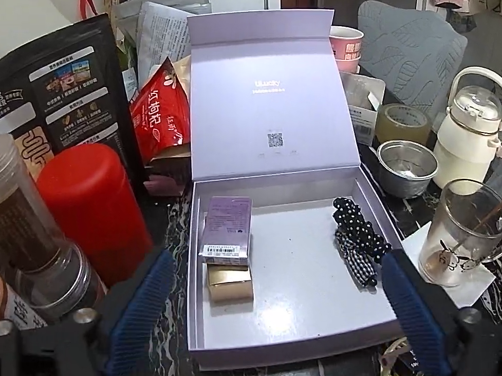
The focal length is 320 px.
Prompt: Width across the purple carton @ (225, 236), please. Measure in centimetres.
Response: 4.9 centimetres.

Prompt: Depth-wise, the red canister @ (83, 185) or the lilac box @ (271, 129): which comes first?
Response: The red canister.

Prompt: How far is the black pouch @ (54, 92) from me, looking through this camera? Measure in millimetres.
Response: 288 millimetres.

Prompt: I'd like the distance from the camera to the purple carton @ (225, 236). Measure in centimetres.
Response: 32.1 centimetres.

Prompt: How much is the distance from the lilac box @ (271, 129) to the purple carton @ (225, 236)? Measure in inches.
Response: 6.4 inches.

